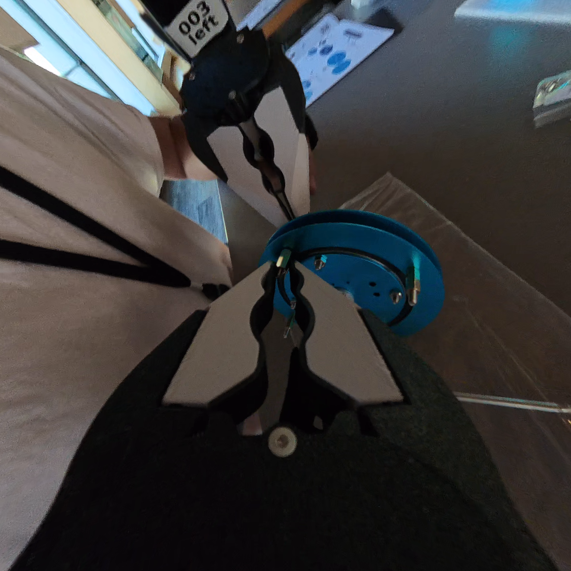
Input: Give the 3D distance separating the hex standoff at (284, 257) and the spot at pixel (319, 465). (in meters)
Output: Just about 0.105 m.
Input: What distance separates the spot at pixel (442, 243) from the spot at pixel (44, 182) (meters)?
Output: I'd say 0.336 m.
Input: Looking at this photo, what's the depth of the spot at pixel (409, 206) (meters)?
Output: Depth: 0.241 m.
